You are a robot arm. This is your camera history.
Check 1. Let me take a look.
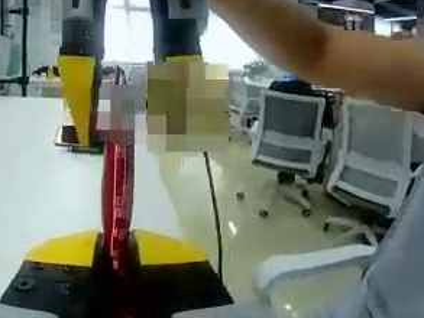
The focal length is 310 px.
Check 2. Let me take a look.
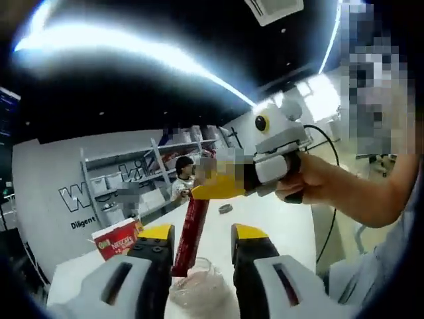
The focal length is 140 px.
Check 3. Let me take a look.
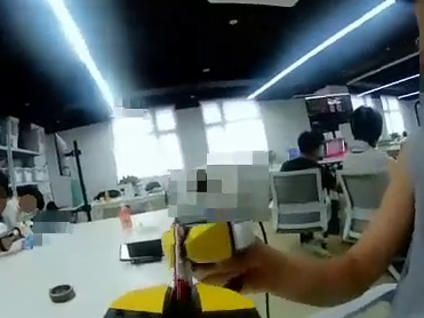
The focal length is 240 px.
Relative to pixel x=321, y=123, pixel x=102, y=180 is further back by 2.09 metres.
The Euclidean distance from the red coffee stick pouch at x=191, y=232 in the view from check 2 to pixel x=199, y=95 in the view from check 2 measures 3.57 metres.
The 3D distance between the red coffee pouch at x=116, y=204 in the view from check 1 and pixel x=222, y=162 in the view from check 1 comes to 3.32 metres.
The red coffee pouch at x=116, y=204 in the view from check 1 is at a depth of 0.12 metres.
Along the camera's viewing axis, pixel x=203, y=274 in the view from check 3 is 0.23 metres out.
